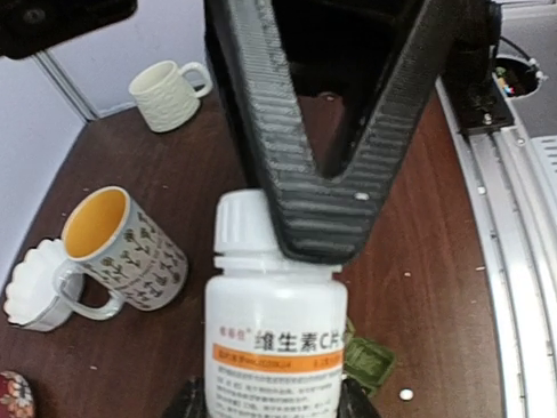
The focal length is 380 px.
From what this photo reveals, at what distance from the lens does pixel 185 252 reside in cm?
44.1

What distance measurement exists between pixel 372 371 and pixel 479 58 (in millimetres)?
361

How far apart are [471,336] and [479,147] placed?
213 millimetres

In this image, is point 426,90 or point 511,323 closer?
point 426,90

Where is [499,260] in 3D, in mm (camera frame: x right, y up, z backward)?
(201, -48, -310)

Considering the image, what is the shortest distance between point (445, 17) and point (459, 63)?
1.326 feet

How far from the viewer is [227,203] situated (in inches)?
3.27

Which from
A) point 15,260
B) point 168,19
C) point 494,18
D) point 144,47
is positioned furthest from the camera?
point 144,47

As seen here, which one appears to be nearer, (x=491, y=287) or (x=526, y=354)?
(x=526, y=354)

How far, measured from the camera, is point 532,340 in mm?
256

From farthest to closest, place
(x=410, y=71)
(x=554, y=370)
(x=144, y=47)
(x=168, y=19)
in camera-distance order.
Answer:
(x=144, y=47)
(x=168, y=19)
(x=554, y=370)
(x=410, y=71)

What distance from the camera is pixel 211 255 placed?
427mm

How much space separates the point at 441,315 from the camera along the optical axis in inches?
11.82

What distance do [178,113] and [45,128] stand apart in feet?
1.141

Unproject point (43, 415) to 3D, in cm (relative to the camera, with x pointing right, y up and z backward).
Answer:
(-28.1, -25.2, -36.0)

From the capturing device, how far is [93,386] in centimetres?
36.7

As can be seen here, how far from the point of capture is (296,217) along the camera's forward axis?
0.070m

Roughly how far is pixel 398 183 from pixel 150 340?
0.316 m

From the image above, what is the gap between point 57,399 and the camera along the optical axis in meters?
0.369

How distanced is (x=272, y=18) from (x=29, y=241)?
68.9cm

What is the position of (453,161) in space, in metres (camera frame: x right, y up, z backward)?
(0.192, 0.051, -0.389)

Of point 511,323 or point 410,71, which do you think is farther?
point 511,323

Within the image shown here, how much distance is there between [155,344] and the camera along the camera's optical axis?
1.240 ft
